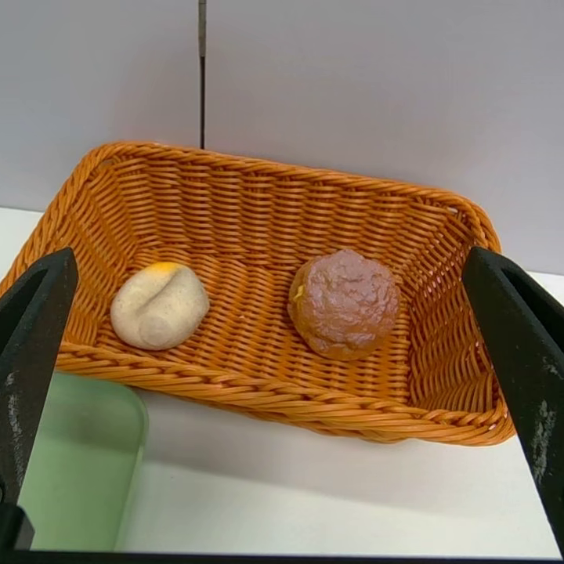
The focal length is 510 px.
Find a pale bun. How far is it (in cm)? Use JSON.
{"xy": [159, 305], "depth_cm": 33.7}
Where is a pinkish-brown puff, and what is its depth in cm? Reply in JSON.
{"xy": [345, 301], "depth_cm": 32.6}
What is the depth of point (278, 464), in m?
0.332
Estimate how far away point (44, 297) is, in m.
0.108
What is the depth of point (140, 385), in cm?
26.8
